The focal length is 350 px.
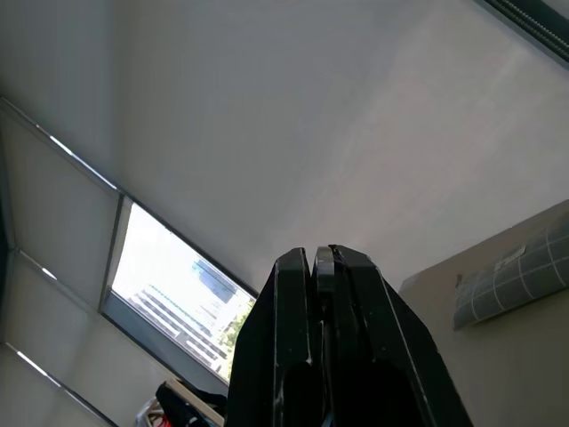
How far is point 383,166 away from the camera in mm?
850

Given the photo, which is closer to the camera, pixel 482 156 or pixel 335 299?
pixel 335 299

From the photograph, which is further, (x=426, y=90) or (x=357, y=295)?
(x=426, y=90)

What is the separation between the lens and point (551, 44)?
55.3 centimetres

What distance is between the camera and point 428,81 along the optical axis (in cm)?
69.1

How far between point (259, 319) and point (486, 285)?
521 mm

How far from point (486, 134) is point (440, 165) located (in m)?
0.114

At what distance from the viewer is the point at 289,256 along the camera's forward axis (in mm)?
90

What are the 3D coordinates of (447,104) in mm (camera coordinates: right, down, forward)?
(333, -220, 702)

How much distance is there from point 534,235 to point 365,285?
0.539 metres

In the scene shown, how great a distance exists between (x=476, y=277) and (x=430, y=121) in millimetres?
356

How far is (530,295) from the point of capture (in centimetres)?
43.3

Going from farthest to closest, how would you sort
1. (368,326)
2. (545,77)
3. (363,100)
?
(363,100), (545,77), (368,326)

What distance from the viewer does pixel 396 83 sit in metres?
0.722

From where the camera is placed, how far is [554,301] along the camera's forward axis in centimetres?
41.5

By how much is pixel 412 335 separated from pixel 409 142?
2.600 feet

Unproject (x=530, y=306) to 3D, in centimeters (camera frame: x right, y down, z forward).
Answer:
(31.3, 11.4, 44.2)

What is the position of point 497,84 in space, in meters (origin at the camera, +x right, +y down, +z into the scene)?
(0.392, -0.237, 0.636)

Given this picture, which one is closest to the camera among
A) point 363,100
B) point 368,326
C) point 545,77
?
point 368,326

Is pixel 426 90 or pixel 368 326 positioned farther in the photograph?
pixel 426 90

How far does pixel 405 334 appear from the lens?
64 mm

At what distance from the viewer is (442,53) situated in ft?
2.128
